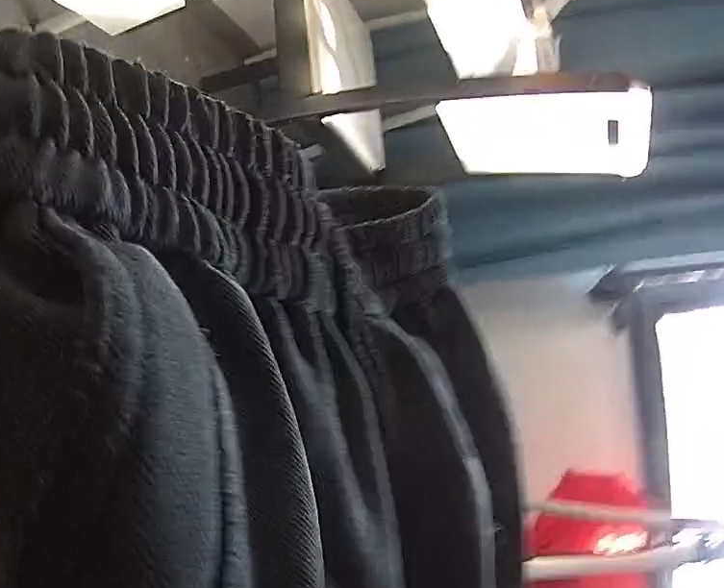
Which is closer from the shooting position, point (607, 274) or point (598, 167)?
point (598, 167)

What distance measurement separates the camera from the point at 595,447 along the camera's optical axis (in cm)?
175.3

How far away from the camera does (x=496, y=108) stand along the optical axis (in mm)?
1197

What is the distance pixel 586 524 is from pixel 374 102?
0.902m

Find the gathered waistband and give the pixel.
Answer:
(121, 133)

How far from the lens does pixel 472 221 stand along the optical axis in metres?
1.792

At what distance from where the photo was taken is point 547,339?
1.809 m

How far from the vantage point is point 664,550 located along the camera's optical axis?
1154 millimetres

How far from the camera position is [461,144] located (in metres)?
1.367

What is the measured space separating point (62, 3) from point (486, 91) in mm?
716

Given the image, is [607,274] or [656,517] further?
[607,274]

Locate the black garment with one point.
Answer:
(176, 421)

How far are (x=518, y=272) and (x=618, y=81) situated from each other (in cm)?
74.5

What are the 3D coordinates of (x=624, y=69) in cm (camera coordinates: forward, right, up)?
(175.7, 70.4, 59.9)

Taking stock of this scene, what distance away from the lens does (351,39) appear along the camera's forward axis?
158.2 centimetres

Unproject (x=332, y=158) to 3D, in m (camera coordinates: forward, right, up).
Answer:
(1.470, -0.055, 0.279)

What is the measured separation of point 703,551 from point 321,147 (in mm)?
1043

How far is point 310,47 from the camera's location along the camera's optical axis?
49.94 inches
